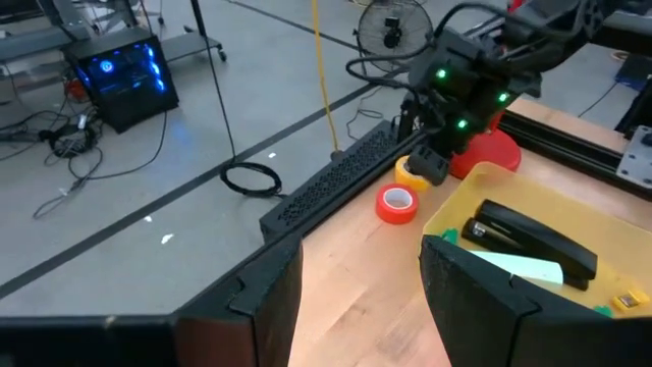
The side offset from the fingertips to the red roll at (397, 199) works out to 9.1cm to the right.
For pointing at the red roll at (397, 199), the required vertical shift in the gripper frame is down.
